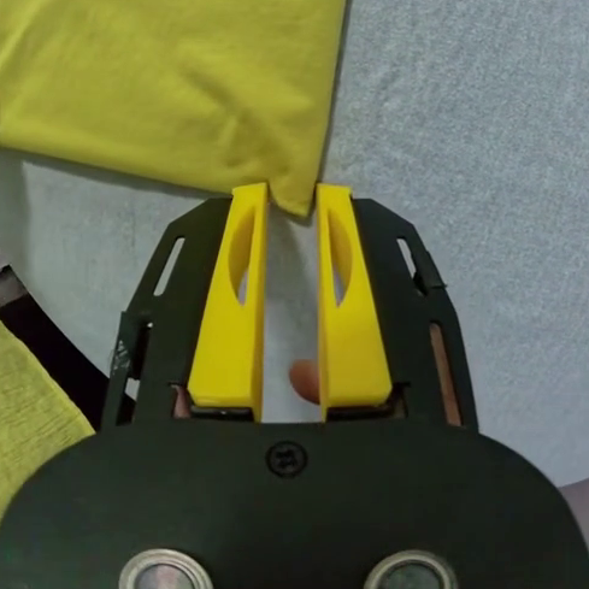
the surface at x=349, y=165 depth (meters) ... 0.228
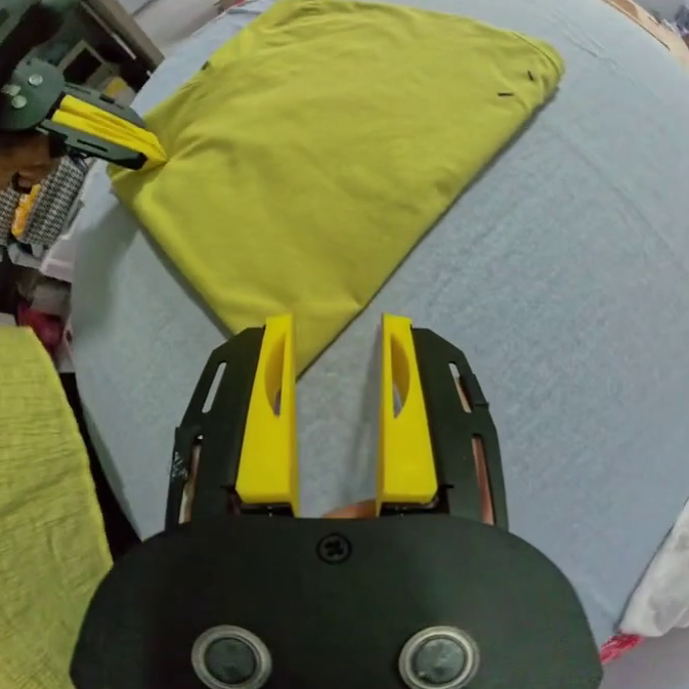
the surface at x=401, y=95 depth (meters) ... 0.249
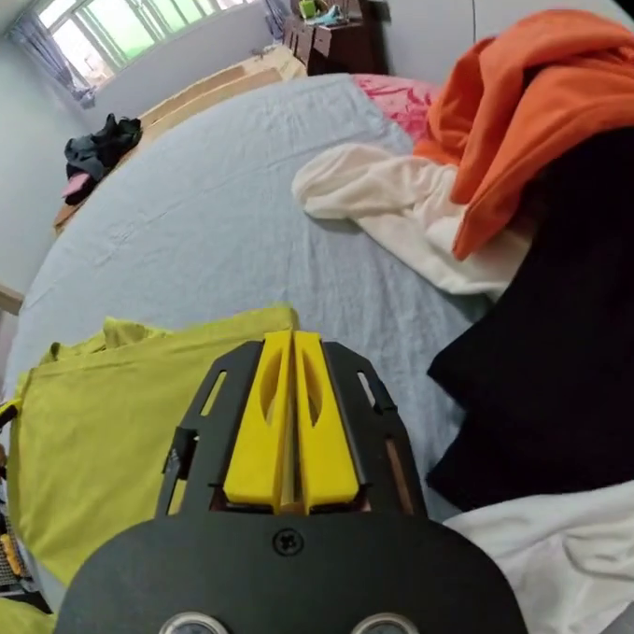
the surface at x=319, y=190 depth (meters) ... 0.376
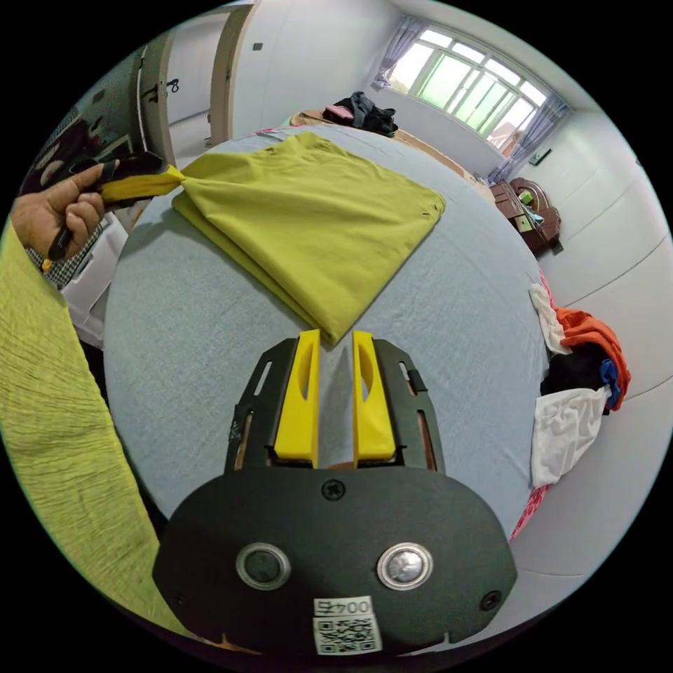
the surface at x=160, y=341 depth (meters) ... 0.208
